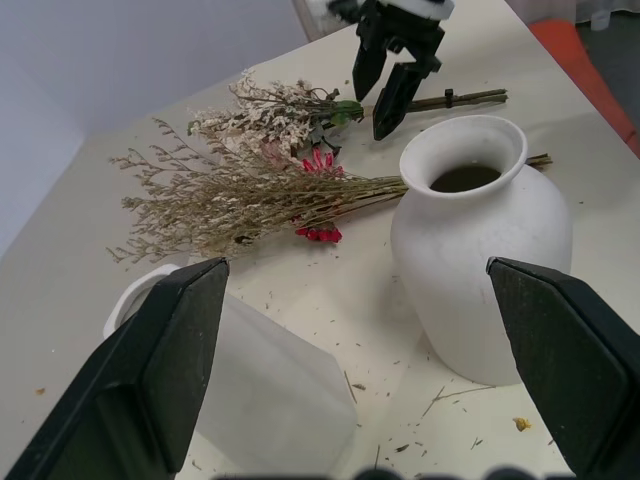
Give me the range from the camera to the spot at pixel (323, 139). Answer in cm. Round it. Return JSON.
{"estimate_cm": 40}
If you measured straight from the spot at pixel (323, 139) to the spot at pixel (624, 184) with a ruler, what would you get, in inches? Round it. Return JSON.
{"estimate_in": 10}
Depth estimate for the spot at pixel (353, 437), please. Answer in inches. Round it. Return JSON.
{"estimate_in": 9}
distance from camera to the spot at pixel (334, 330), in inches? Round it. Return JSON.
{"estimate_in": 11}
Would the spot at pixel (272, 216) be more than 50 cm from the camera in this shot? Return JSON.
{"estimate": false}
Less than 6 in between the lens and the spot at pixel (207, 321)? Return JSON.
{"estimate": true}
